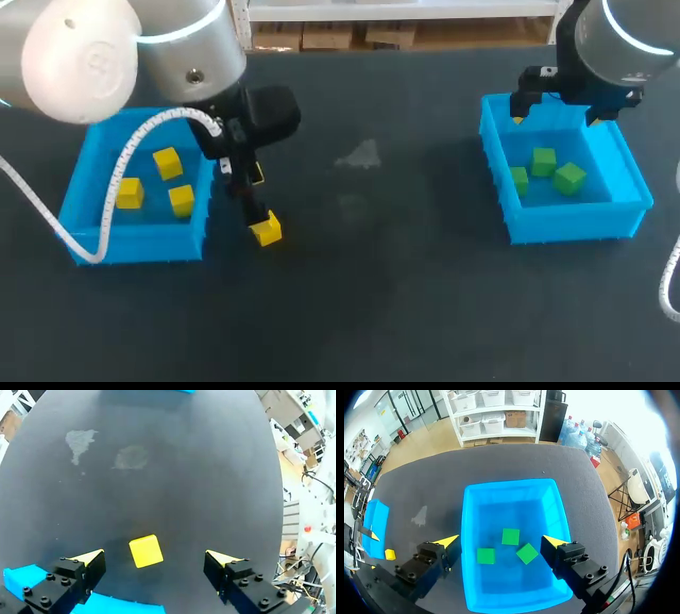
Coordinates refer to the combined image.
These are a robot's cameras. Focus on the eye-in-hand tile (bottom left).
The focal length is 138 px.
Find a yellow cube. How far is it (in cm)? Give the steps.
Pixel: (146, 550)
Edges: (131, 556), (159, 547)
Apparent size = sqrt((159 - 131)^2 + (556 - 547)^2) = 29 px
Real size: about 3.1 cm
Distance from the camera = focal length * real size / apparent size = 138 * 3.1 / 29 = 14.8 cm
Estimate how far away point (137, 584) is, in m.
0.161
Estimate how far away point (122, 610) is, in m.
0.126
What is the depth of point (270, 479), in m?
0.213
